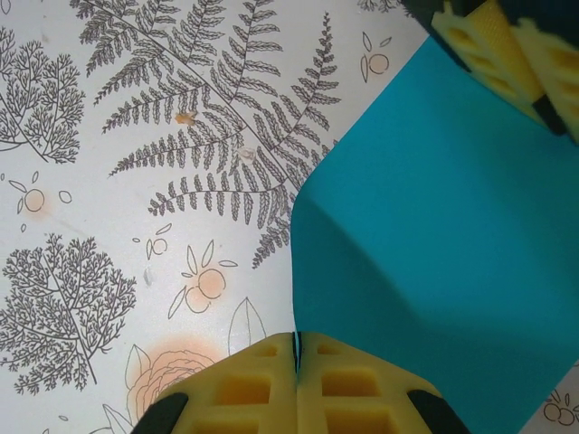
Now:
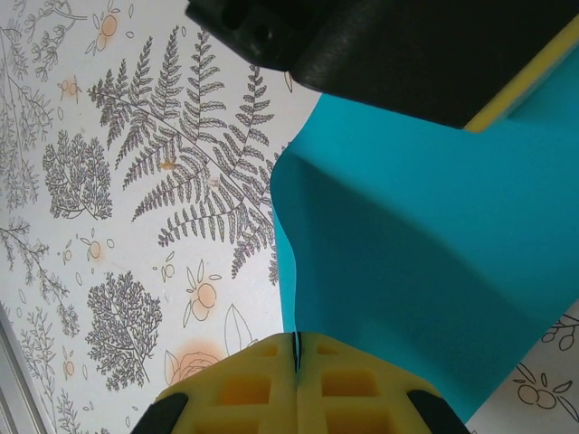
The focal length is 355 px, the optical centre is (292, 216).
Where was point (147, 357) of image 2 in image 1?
[98, 351]
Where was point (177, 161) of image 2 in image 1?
[199, 117]
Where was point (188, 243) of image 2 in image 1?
[196, 218]
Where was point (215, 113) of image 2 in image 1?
[265, 76]
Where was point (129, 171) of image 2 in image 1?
[119, 111]
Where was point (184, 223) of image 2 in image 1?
[193, 193]
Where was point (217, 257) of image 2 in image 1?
[236, 240]
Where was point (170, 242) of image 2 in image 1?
[168, 212]
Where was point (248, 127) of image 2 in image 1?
[305, 104]
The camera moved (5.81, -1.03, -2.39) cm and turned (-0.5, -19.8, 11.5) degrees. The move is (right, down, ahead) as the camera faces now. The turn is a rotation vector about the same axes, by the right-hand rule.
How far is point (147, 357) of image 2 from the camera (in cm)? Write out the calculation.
Same point in image 1: (98, 351)
Lens distortion: small
Corrected for the turn = (98, 351) rotated by (0.5, 19.8, -11.5) degrees = (262, 355)
Disparity in x = 262 - 147 = 115 px
Pixels from centre = 262 - 292 = -30 px
Depth = (focal length * move right - pixels from centre * move ahead) / disparity = (355 * 5.81 - (-30) * (-2.39)) / 115 = (2062.55 - 71.7) / 115 = 1990.85 / 115 = 17.3 cm
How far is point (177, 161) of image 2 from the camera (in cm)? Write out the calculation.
Same point in image 1: (199, 117)
Lens distortion: small
Corrected for the turn = (199, 117) rotated by (0.5, 19.8, -11.5) degrees = (305, 125)
Disparity in x = 305 - 177 = 128 px
Pixels from centre = 305 - 292 = 13 px
Depth = (focal length * move right - pixels from centre * move ahead) / disparity = (355 * 5.81 - 13 * (-2.39)) / 128 = (2062.55 - (-31.07)) / 128 = 2093.62 / 128 = 16.4 cm
